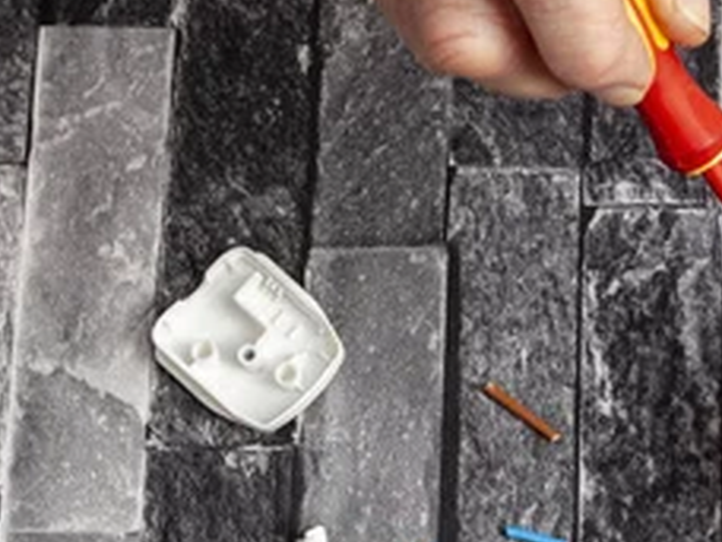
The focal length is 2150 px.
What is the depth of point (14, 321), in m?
0.672
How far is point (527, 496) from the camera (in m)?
0.658
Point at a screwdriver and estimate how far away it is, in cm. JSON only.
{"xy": [707, 147], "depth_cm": 51.8}
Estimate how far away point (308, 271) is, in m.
0.670
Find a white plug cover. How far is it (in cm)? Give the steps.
Pixel: (248, 343)
Endpoints: (178, 302), (324, 388)
Apparent span = √((324 - 178)² + (388 - 302)²) = 169 px
True span ≈ 5.2 cm
Distance = focal length · true span / apparent span = 2150 · 5.2 / 169 = 66.2 cm
